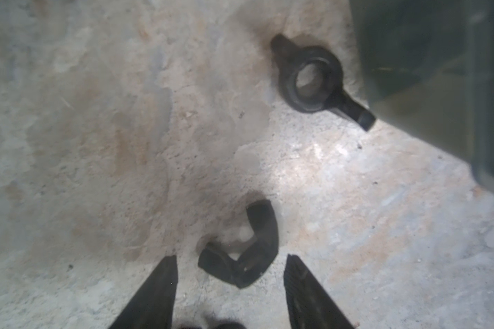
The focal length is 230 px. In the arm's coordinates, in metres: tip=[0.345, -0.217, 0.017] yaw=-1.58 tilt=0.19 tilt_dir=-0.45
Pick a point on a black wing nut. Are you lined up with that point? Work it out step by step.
Black wing nut: pixel (259, 251)
Spot straight below the gripper: (229, 262)
Offset right in the image ≈ 0.012 m
Offset up in the image ≈ 0.004 m
Image right, in the arm's axes = (cos(yaw), sin(yaw)) = (cos(-1.58), sin(-1.58)) = (-0.009, -1.000)
Image up, in the arm's axes = (-sin(yaw), cos(yaw)) = (1.000, -0.009)
Move = offset right × image right + offset up × image up = 0.012 × (-0.009, -1.000) + 0.004 × (1.000, -0.009) = (0.004, -0.012) m
Goal = tip + move = (0.345, -0.217) + (0.004, -0.012) = (0.349, -0.229) m
Length of the move = √(0.004² + (-0.012)²) = 0.013 m
Lined up (within 0.02 m)? 0.013 < 0.02, so yes
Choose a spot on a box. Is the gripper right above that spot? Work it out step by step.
Box: pixel (432, 20)
Spot straight below the gripper: (229, 262)
Offset right in the image ≈ 0.041 m
Offset up in the image ≈ 0.082 m
Image right, in the arm's axes = (cos(yaw), sin(yaw)) = (cos(-1.58), sin(-1.58)) = (-0.009, -1.000)
Image up, in the arm's axes = (-sin(yaw), cos(yaw)) = (1.000, -0.009)
Move = offset right × image right + offset up × image up = 0.041 × (-0.009, -1.000) + 0.082 × (1.000, -0.009) = (0.082, -0.042) m
Goal = tip + move = (0.345, -0.217) + (0.082, -0.042) = (0.427, -0.259) m
Length of the move = √(0.082² + (-0.042)²) = 0.092 m
Lined up (within 0.02 m)? 0.092 ≥ 0.02, so no
